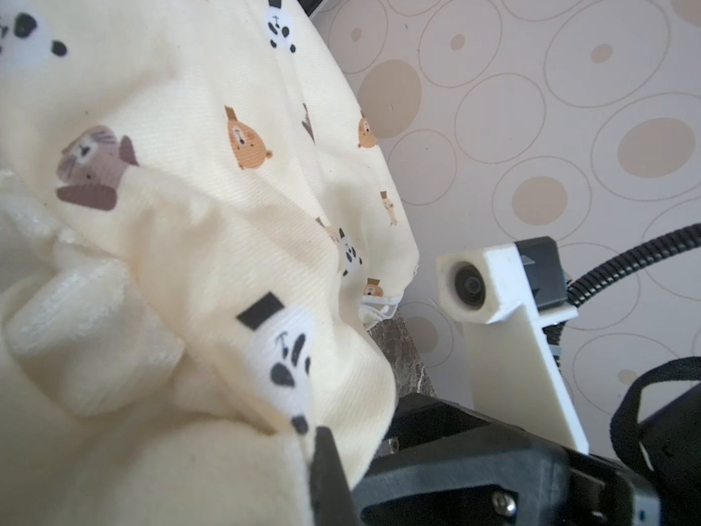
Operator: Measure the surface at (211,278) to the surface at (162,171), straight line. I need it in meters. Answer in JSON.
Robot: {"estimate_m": 0.042}
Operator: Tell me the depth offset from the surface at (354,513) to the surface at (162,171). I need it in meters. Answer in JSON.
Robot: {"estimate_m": 0.034}
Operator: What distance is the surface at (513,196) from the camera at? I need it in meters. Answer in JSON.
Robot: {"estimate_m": 0.490}
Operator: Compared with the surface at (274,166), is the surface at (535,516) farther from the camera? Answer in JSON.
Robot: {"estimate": false}
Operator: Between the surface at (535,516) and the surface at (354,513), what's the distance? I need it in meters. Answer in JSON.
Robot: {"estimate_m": 0.081}
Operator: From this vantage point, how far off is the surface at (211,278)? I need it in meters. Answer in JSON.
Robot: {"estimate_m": 0.088}
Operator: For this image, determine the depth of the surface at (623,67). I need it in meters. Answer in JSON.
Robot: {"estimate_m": 0.417}
